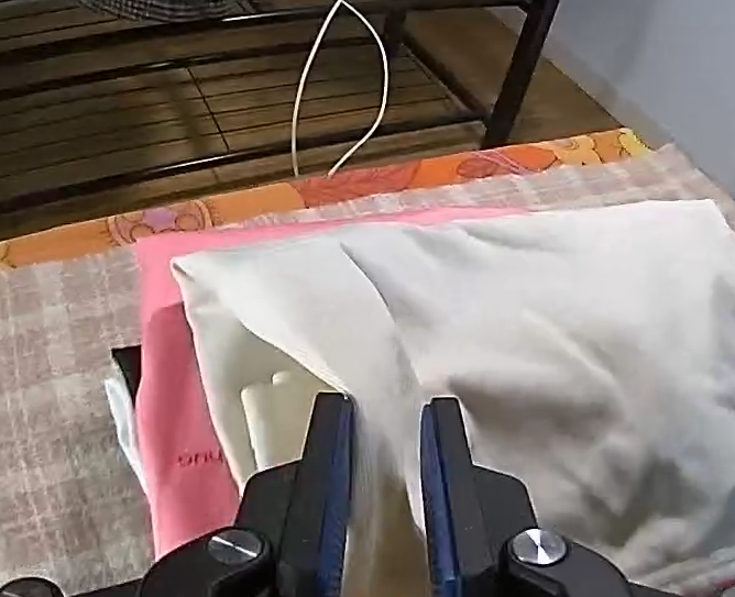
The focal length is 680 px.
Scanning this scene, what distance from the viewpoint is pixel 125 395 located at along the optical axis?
23.8cm

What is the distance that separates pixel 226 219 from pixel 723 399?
0.252 metres

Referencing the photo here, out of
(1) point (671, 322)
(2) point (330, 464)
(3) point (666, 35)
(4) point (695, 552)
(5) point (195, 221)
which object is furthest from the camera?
(3) point (666, 35)

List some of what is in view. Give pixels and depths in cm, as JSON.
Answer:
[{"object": "black metal rack", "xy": [161, 79], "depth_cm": 95.2}, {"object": "pink garment", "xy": [188, 420], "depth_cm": 18.7}, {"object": "small white garment", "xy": [601, 365], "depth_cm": 20.2}]

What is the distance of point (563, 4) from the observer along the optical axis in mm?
1180

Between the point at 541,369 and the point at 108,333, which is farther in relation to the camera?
the point at 108,333

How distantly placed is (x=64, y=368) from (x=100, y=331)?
0.025 meters

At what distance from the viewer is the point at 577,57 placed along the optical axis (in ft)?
3.917

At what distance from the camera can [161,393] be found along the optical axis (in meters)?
0.190

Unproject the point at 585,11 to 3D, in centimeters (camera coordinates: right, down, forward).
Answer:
(41.2, -53.6, 114.3)

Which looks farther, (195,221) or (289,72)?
(289,72)

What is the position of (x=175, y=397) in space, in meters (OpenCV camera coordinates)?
(-0.056, 0.029, 0.190)

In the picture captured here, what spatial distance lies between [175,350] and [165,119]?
787 millimetres

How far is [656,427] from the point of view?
0.192 meters

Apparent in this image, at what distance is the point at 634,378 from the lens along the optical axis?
0.200m

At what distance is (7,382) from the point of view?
10.04 inches

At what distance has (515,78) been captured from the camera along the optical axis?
0.869 m

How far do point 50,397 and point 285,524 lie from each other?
0.207 metres
